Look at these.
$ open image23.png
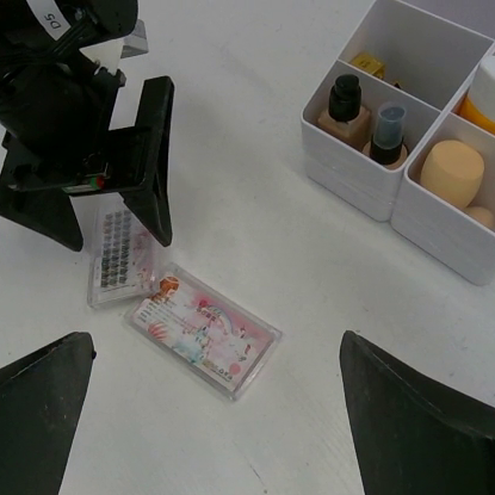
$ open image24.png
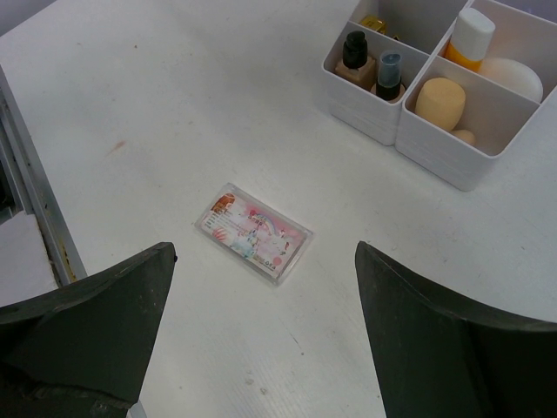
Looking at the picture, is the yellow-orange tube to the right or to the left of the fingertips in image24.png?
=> Right.
